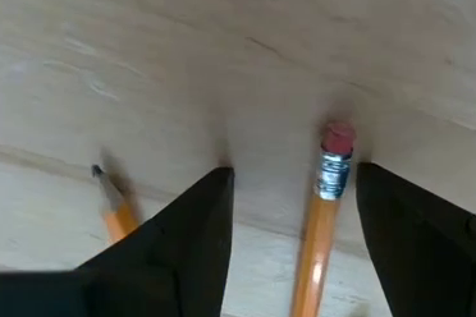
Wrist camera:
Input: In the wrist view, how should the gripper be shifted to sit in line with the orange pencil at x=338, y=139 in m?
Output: 0.011 m to the right and 0.014 m up
